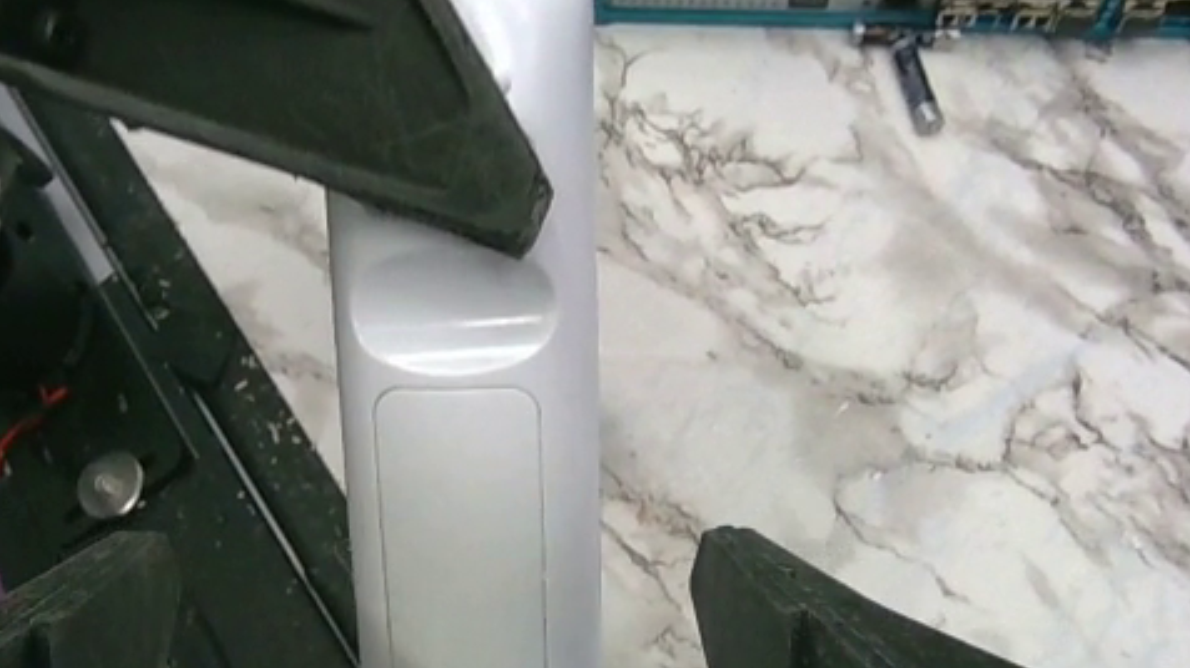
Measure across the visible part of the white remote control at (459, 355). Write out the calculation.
True size ~ 4.3 cm
Opposite edges: (337, 357), (596, 353)
Apparent size = sqrt((596 - 337)**2 + (357 - 353)**2) = 259 px
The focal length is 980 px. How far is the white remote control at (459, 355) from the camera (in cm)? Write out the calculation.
Depth = focal length * true size / apparent size = 980 * 4.3 / 259 = 16.3 cm
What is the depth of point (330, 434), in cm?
40.4
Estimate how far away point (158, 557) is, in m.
0.14
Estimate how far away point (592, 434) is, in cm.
16.4
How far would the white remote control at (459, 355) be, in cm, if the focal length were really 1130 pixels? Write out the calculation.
Depth = focal length * true size / apparent size = 1130 * 4.3 / 259 = 18.8 cm
